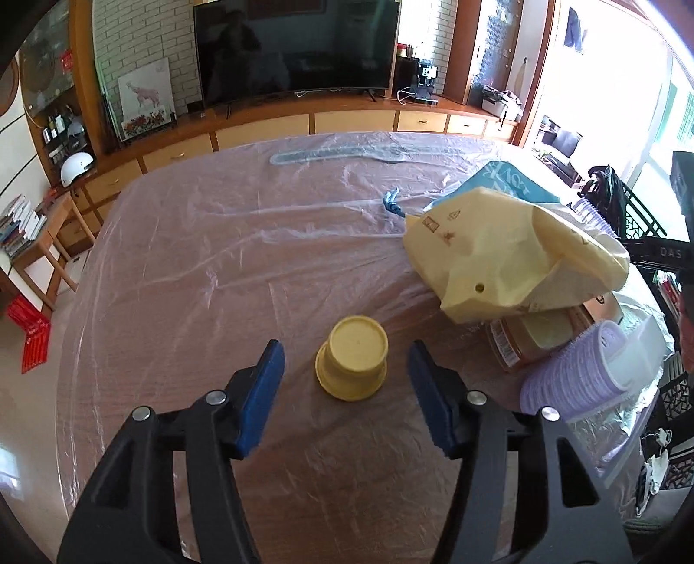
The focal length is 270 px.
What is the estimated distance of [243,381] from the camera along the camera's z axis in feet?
0.273

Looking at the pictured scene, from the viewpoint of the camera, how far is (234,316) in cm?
15.0

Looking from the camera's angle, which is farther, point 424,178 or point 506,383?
point 424,178

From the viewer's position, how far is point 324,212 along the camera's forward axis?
8.39 inches

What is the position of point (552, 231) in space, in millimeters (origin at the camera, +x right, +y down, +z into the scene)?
(85, -22, 83)

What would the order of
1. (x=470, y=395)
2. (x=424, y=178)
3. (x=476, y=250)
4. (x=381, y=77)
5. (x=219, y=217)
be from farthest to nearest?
(x=381, y=77) → (x=424, y=178) → (x=219, y=217) → (x=476, y=250) → (x=470, y=395)

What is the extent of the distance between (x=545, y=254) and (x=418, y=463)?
11.2 cm

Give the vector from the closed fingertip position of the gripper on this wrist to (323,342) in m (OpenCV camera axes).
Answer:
(-0.011, -0.003, 0.014)

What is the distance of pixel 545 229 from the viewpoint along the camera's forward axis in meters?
0.084

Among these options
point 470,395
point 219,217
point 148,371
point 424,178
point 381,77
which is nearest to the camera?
point 470,395

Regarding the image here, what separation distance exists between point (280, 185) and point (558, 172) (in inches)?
127.28

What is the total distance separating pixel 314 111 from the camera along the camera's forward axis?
131.7 centimetres

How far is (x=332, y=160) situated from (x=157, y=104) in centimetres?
184.6

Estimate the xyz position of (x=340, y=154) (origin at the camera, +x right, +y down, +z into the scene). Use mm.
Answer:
(-4, -150, 284)

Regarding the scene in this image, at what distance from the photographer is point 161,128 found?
1176mm

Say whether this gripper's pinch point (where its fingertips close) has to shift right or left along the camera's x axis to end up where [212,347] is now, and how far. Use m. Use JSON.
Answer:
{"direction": "left", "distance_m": 0.076}

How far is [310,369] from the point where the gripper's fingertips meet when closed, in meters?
0.021

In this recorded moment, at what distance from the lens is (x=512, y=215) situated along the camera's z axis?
0.092 m

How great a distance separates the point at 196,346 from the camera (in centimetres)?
13.6

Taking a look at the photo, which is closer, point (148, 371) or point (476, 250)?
point (476, 250)

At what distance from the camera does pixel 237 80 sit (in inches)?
44.94

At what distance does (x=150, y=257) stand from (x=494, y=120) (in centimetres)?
257.5

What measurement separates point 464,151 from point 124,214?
453 millimetres

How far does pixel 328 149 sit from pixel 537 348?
293mm

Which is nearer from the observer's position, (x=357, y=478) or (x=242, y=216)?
(x=357, y=478)

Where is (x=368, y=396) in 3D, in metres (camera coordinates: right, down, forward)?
(0.012, 0.057, 0.126)

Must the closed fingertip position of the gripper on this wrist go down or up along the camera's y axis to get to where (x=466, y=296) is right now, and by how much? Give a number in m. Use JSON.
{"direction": "up", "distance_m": 0.030}
